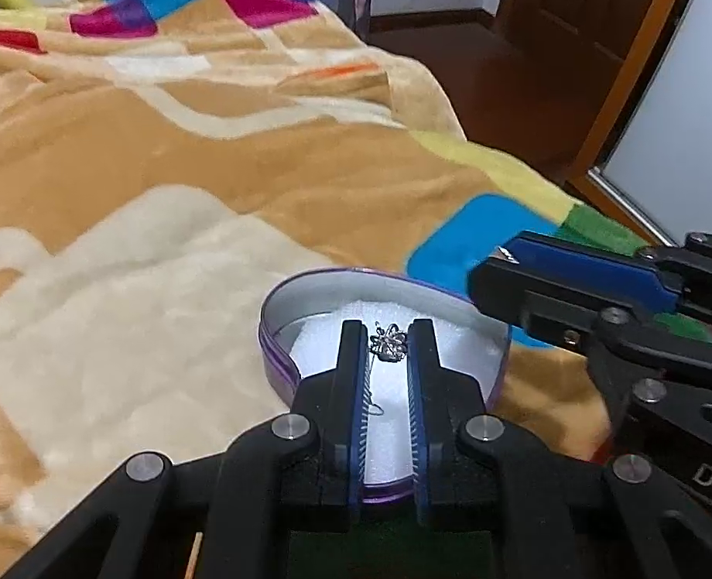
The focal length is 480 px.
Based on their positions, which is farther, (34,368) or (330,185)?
(330,185)

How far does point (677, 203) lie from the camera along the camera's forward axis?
0.99m

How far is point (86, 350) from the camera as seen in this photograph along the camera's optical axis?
0.19m

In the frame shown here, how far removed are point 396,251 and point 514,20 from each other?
2036mm

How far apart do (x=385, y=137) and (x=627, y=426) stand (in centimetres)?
27.3

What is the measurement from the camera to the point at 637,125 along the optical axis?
99.9 centimetres

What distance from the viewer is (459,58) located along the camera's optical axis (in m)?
1.68

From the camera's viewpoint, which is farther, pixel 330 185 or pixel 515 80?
pixel 515 80

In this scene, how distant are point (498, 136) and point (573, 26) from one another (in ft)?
2.41

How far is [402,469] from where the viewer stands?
0.14 m

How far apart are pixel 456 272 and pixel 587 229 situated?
0.12m

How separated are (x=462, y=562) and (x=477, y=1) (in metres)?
2.26

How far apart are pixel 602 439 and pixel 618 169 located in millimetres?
1161

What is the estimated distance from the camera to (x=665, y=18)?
76.1cm

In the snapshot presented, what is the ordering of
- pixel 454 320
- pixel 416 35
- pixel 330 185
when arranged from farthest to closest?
pixel 416 35 > pixel 330 185 > pixel 454 320

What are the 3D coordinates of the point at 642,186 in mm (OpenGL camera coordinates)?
(751, 249, -1065)

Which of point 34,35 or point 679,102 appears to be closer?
point 34,35

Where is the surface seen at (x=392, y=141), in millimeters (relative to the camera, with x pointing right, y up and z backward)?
(25, 101, -315)

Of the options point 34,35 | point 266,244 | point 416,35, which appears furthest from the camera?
point 416,35

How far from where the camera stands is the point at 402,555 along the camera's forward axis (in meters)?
0.16

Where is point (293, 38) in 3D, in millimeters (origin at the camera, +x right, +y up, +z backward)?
(-83, 311, -535)

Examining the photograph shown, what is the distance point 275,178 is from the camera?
273 millimetres

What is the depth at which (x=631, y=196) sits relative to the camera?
1.11 meters
